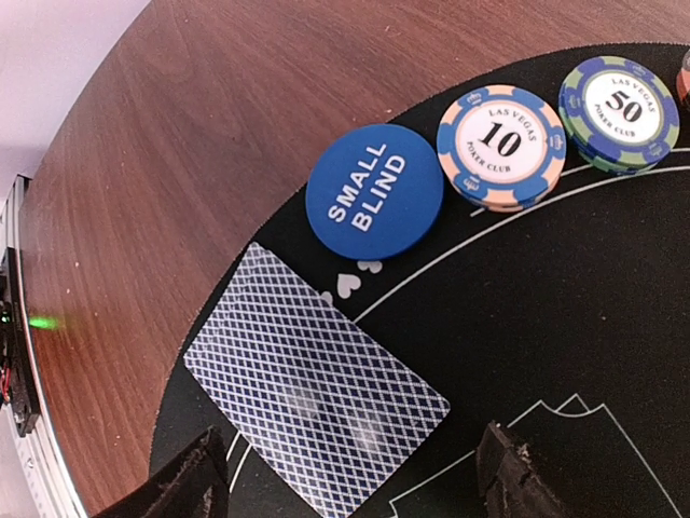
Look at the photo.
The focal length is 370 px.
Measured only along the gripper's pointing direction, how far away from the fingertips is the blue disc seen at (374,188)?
55 mm
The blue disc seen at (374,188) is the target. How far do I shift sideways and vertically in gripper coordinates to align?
right: 6 mm; up: 60 mm
